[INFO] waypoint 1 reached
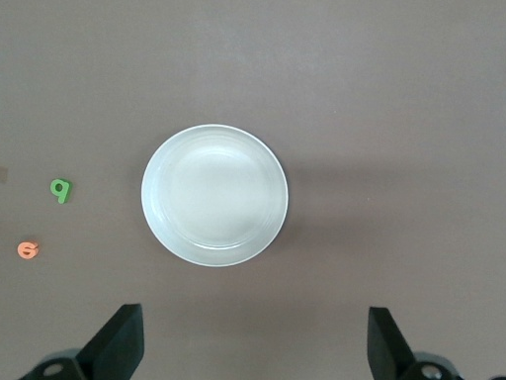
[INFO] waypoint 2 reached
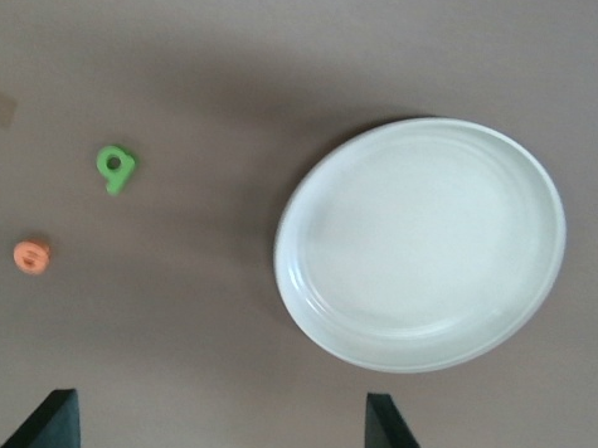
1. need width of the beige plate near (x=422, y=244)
About 19.7 cm
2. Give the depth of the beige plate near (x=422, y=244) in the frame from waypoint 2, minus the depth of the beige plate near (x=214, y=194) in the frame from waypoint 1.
-18.0 cm
